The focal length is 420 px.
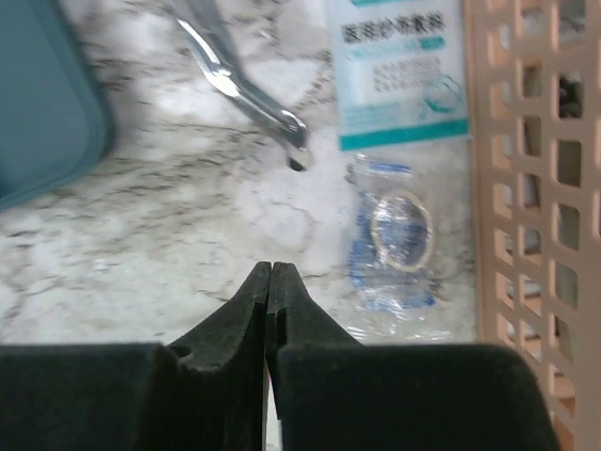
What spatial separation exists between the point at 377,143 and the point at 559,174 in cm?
7.5

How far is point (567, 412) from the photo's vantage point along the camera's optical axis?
149 mm

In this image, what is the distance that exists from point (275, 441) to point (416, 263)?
6.21 inches

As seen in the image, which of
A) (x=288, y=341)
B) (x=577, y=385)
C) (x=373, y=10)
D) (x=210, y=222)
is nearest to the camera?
(x=288, y=341)

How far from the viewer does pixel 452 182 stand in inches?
7.86

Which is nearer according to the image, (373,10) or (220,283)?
(373,10)

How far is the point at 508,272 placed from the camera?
0.179 m

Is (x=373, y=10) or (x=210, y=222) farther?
(x=210, y=222)

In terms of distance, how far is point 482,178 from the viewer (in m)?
0.191

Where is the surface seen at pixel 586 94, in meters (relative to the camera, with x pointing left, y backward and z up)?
(-0.080, -0.117, 0.037)

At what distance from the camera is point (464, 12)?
0.586ft

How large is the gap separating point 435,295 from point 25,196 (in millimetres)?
195

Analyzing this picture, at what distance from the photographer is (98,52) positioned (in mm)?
183

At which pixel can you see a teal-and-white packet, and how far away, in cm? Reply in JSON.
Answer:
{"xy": [398, 57], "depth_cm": 18.4}

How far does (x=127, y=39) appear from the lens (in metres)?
0.182

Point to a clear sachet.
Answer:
(398, 232)

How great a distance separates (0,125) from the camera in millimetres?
189

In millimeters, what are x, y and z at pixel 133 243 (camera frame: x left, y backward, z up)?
(83, -206, -9)

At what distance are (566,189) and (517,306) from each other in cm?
6.3
